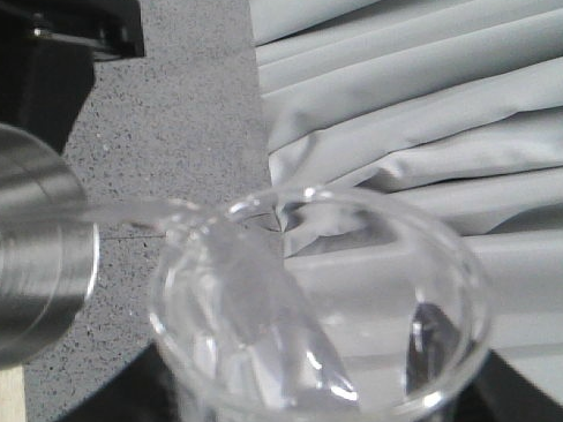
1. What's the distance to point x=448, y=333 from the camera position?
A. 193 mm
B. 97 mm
B
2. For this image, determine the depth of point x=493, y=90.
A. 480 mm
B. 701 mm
A
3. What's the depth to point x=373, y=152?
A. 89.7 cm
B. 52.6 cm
B
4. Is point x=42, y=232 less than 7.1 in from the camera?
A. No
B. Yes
B
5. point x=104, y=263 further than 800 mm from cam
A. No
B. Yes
A
